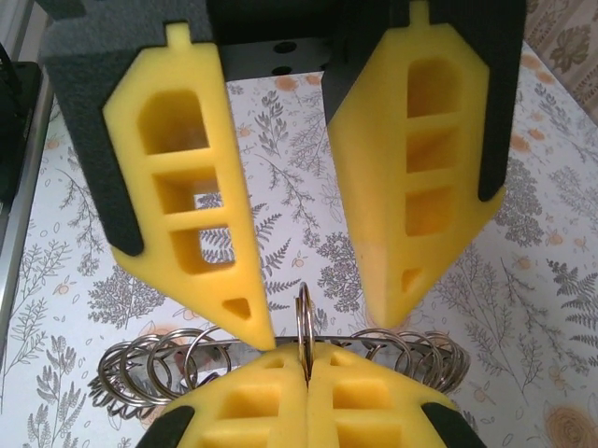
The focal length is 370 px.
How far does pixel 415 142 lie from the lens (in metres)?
0.07

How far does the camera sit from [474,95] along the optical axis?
0.07 m

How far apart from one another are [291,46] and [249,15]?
16mm

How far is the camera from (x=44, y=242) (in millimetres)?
325

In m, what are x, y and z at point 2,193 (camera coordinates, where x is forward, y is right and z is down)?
(0.336, -0.279, -0.028)

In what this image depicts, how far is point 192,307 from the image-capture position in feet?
0.24

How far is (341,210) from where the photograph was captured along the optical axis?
38.2 cm

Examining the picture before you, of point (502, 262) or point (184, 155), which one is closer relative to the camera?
point (184, 155)

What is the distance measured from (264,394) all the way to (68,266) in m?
0.32

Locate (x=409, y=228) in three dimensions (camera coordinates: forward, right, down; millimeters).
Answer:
(84, 25, 1)

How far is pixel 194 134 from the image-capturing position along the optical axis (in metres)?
0.08

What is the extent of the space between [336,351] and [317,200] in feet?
1.01

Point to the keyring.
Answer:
(140, 366)

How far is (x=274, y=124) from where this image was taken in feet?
1.43

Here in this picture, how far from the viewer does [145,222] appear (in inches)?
2.58

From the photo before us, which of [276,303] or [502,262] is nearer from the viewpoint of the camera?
[276,303]

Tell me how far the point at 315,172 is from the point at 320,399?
352 mm

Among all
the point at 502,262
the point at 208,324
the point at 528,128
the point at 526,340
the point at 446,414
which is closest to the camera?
the point at 446,414
